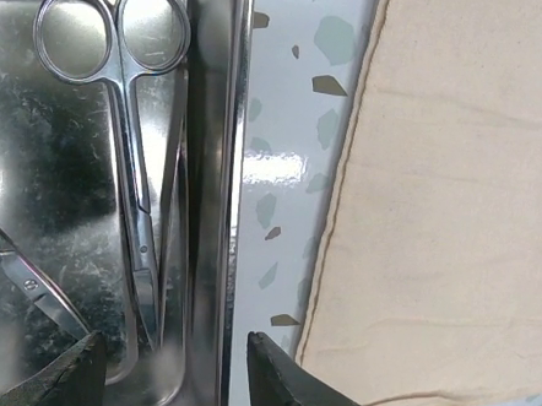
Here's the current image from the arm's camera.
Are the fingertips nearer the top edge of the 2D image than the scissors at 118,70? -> no
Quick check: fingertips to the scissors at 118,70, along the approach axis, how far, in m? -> 0.086 m
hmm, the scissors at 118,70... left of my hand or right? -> left
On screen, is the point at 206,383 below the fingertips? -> yes
